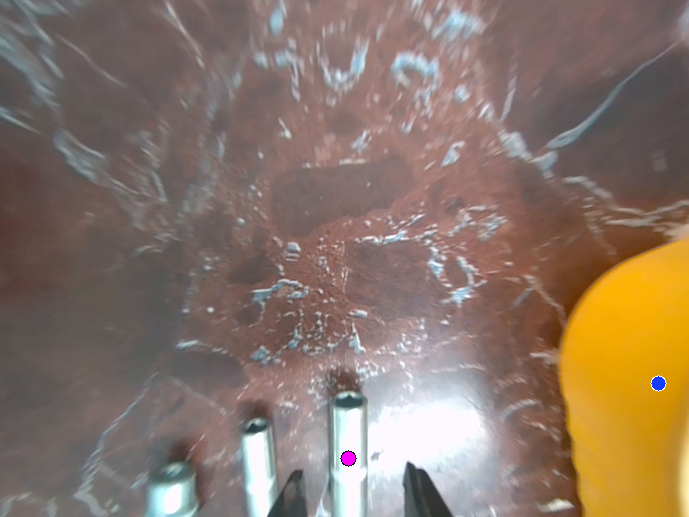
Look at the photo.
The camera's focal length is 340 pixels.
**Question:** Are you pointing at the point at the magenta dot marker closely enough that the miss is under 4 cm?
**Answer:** Yes.

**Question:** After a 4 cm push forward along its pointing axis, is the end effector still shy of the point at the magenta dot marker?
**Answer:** No.

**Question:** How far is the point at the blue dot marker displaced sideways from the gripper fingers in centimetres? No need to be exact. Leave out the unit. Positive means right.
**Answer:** 8

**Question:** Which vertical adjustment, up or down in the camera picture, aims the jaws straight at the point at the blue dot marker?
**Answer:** up

